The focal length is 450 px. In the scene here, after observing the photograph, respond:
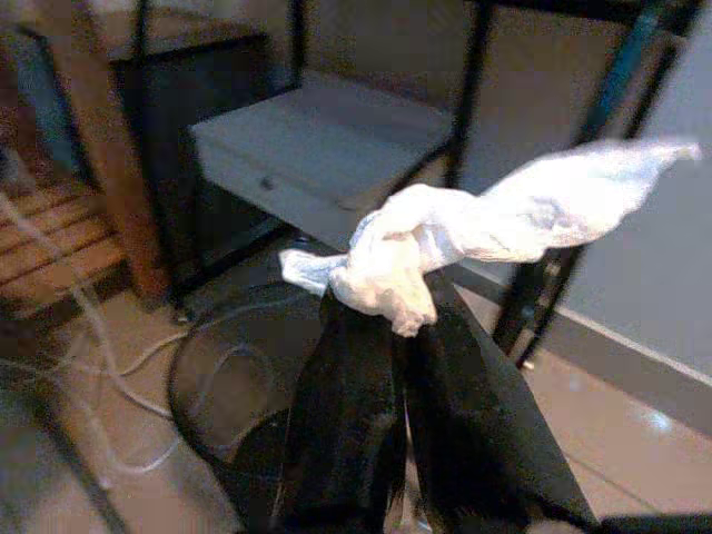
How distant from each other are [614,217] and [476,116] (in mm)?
656

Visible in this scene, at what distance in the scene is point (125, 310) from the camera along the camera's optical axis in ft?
2.849

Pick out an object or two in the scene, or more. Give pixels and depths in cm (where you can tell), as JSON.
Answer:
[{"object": "wastebasket", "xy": [228, 385]}, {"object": "crumpled white tissue", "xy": [444, 237], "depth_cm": 7.4}]

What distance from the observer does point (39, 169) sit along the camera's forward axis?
941mm

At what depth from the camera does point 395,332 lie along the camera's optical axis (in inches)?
2.74

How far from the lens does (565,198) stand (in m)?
0.073

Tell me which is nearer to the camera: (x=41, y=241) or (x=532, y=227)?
(x=532, y=227)

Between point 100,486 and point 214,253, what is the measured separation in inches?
17.04

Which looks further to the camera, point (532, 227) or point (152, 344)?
point (152, 344)

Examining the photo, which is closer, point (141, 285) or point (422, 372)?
point (422, 372)

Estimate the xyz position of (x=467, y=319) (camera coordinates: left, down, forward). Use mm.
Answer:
(-18, 9, 70)

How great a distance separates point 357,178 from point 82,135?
1.305 ft

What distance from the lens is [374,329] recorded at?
0.066 m

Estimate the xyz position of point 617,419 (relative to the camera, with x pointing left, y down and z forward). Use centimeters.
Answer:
(-44.0, 26.3, 74.2)

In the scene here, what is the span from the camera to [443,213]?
75 mm

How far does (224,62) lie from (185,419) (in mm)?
670

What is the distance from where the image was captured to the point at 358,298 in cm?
6.9

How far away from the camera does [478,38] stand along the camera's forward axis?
23.34 inches
